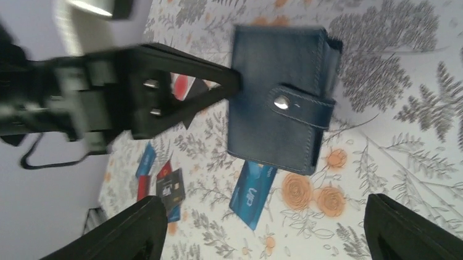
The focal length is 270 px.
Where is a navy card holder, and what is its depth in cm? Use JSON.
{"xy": [286, 58], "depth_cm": 18.4}
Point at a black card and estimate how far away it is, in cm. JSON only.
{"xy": [170, 190], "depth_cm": 44.4}
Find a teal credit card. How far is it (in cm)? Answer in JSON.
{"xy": [257, 175], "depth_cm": 31.6}
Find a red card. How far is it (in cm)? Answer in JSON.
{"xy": [166, 170], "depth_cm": 47.3}
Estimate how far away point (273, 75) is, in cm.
19.1
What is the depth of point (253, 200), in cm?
31.2
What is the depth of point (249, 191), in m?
0.32
